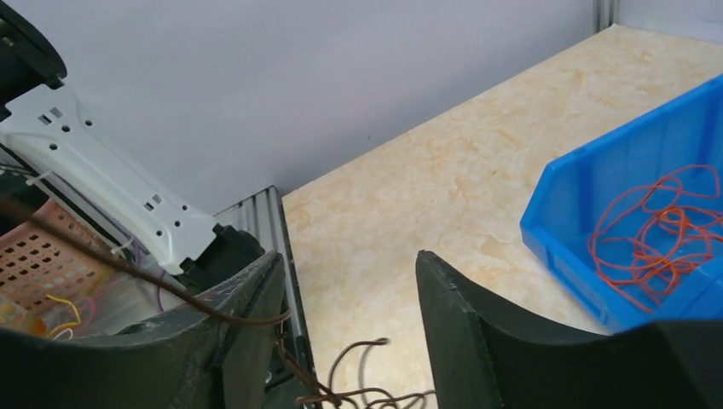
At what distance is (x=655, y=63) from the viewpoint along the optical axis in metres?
0.556

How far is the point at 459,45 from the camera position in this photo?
2.217 feet

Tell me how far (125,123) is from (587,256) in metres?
0.681

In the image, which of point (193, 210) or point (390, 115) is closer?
point (193, 210)

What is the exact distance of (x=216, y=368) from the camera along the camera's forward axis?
76 mm

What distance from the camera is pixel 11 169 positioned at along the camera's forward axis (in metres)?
0.553

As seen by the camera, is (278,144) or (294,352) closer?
(294,352)

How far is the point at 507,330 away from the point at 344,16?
0.627 m

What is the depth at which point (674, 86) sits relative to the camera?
0.505 meters

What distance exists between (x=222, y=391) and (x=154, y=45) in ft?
2.024

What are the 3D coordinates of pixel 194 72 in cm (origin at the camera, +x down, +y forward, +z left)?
(-21.6, 58.4, 26.6)

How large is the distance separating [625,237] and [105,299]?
789 millimetres

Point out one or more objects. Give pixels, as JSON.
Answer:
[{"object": "cable", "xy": [177, 290]}]

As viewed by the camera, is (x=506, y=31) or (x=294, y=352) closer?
(x=294, y=352)

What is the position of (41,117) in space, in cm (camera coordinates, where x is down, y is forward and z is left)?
(-7.6, 30.8, 27.1)

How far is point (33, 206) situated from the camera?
0.675 metres

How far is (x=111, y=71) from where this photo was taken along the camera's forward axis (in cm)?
55.1

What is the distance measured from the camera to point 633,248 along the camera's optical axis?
0.359 meters
